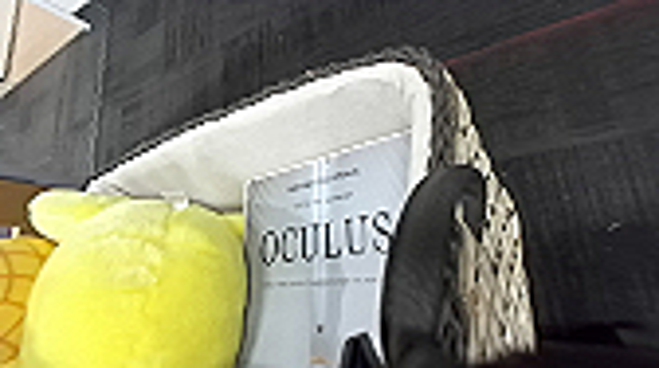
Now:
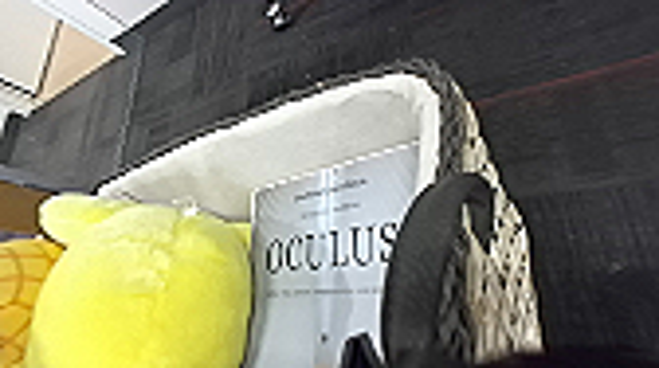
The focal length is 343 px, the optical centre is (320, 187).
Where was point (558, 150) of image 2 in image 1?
[552, 104]
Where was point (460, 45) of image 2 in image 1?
out of view
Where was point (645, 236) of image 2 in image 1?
[645, 191]
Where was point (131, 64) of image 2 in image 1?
[98, 39]
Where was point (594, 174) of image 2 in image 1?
[590, 127]
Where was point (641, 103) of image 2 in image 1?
[642, 46]
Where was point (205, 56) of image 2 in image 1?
[174, 25]
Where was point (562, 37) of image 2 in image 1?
out of view
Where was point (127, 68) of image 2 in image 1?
[94, 43]
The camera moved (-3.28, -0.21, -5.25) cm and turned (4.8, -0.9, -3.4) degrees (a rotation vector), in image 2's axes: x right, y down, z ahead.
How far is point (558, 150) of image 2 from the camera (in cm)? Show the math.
In image 1: (552, 104)
Lens distortion: small
Corrected for the turn = (552, 104) rotated by (-4.8, 0.9, 3.4) degrees = (560, 147)
Parallax in y = 147 − 150 = -3 px, too small to triangulate
Depth by eye ≈ 70.7 cm
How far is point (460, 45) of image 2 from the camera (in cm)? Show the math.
In image 1: out of view, so can't triangulate
Depth by eye ≈ 89.4 cm
